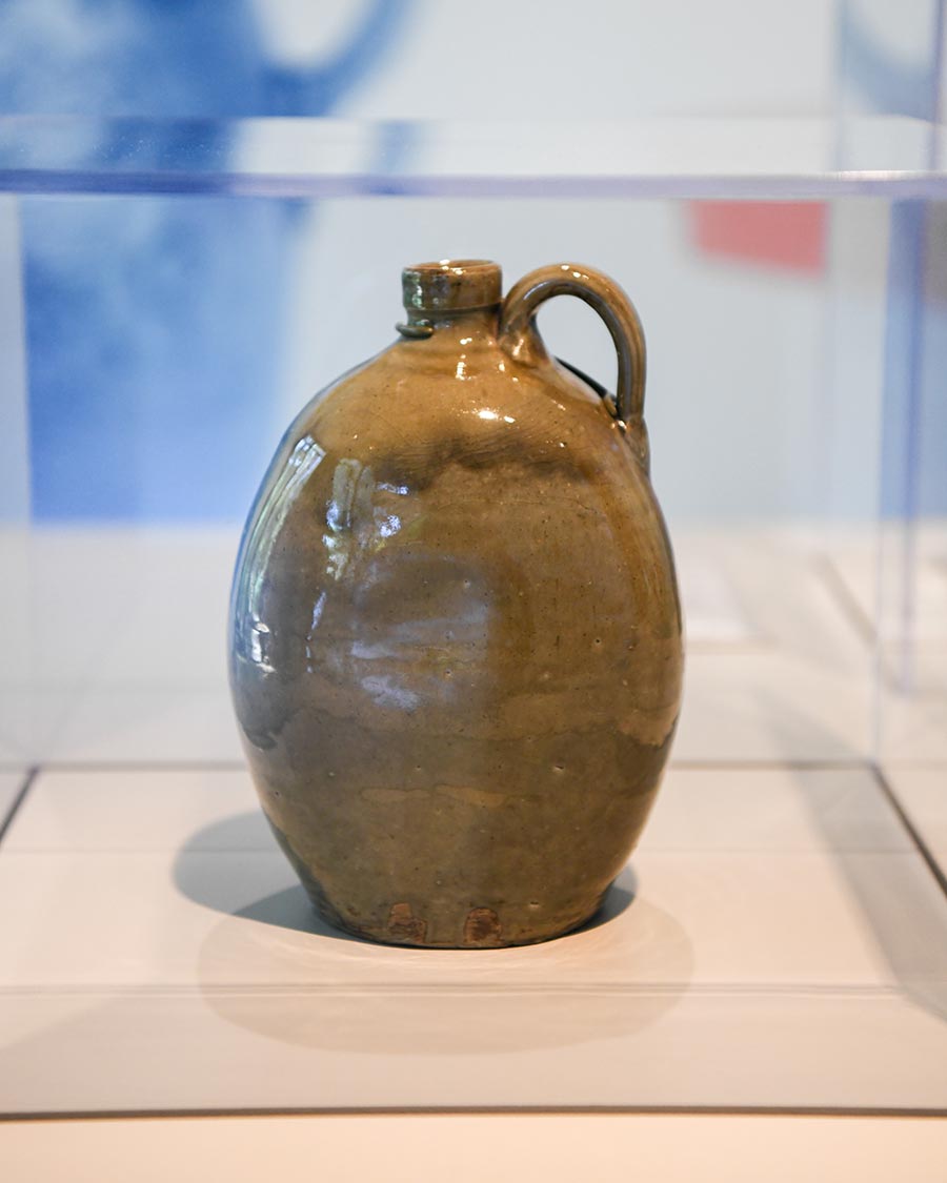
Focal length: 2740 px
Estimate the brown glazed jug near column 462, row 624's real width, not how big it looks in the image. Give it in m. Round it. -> 0.23 metres
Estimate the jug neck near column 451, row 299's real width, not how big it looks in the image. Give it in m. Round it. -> 0.05 metres
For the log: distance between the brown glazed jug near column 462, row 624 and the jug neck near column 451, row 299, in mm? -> 175 millimetres
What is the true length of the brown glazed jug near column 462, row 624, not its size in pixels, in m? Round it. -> 0.36 metres
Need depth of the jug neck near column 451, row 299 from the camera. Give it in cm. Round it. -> 144 centimetres
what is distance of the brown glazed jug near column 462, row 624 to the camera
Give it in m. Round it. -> 1.40 metres
